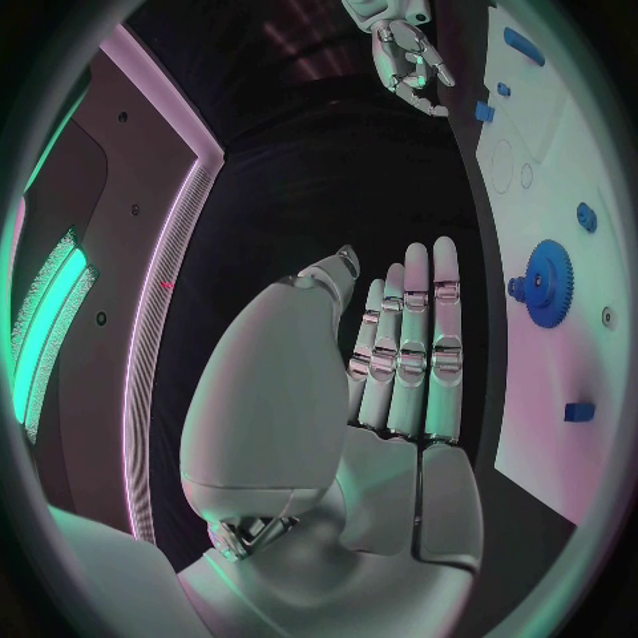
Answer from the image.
Next: the point at x=262, y=226 or the point at x=476, y=334, which is closer to the camera? Answer in JSON.
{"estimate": "point at x=476, y=334"}
Is the point at x=388, y=246 less than 40 cm from the camera? Answer in JSON.
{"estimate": false}
How far away from the viewer does the point at x=198, y=281 sit? Measure in cm. Answer in JSON.
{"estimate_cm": 102.6}
Estimate how far from the lens the point at x=416, y=141 is. Measure in cm. Answer in JSON.
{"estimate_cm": 70.7}
Give the depth of the point at x=168, y=348 relative to the camera. Measure in cm. Answer in JSON.
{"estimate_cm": 102.1}
Quick one: depth of the point at x=322, y=118? Measure in cm. Answer in JSON.
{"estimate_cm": 95.5}
What is the distance between the point at x=388, y=246 and the point at x=262, y=226, measured point to point? Measure in cm. Answer in JSON.
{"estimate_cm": 65.5}
